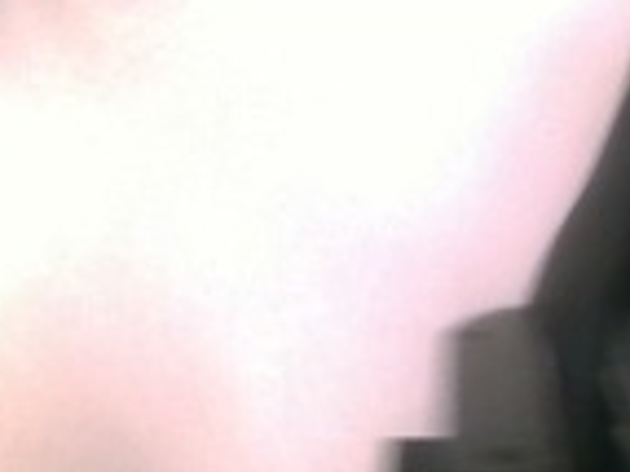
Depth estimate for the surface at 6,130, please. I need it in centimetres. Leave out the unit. 21
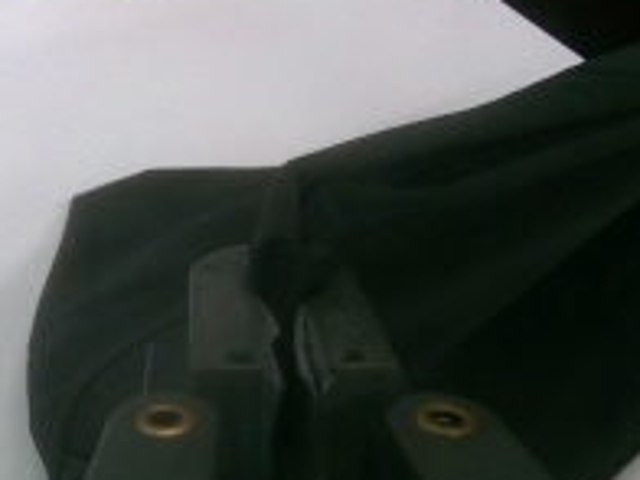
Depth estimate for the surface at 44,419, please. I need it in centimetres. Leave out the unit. 19
